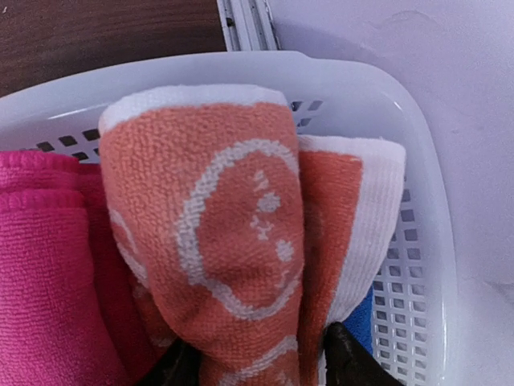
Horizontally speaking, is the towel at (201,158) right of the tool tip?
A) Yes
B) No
B
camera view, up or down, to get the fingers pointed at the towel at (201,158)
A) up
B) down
A
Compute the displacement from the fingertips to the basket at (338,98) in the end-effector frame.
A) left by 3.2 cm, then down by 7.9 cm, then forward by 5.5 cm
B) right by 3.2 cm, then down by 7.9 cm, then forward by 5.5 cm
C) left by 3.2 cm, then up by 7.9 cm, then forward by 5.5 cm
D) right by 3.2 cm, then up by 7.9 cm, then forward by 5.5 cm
D
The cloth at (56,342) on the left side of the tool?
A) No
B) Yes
B
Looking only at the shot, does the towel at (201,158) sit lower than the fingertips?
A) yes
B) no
B
